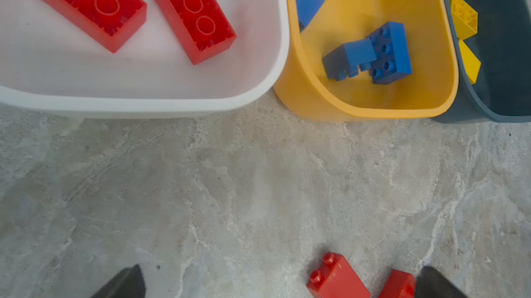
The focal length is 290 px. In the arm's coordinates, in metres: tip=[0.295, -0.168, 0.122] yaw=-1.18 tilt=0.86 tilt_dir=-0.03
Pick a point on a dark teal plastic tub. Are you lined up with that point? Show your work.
Dark teal plastic tub: pixel (508, 96)
Spot straight below the gripper: (202, 248)
Offset right in the picture: about 0.347 m
Offset up in the picture: about 0.145 m
Picture right, in the arm's axes = (cos(yaw), sin(yaw)) = (cos(-1.18), sin(-1.18)) = (0.381, -0.925)
Picture up, in the arm's axes = (-sin(yaw), cos(yaw)) = (0.925, 0.381)
Move = offset right * picture right + offset up * picture up = 0.347 * (0.381, -0.925) + 0.145 * (0.925, 0.381) = (0.266, -0.266) m
New position = tip + move = (0.295, -0.168) + (0.266, -0.266) = (0.561, -0.434) m
Distance to move = sqrt(0.266^2 + (-0.266)^2) = 0.376 m
Lined up (within 0.02 m)? 0.376 >= 0.02, so no
